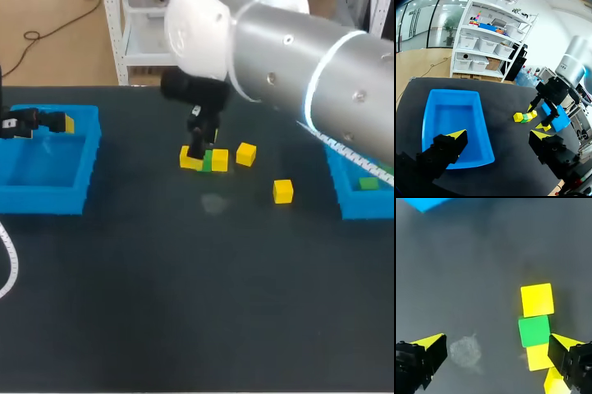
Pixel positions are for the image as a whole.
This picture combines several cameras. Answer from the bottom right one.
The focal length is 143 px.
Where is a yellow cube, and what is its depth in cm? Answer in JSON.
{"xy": [536, 300], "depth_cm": 12.9}
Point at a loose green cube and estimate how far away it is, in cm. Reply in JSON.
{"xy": [534, 330], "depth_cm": 12.7}
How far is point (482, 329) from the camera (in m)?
0.165
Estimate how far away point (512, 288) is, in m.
0.161
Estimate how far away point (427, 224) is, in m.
0.189
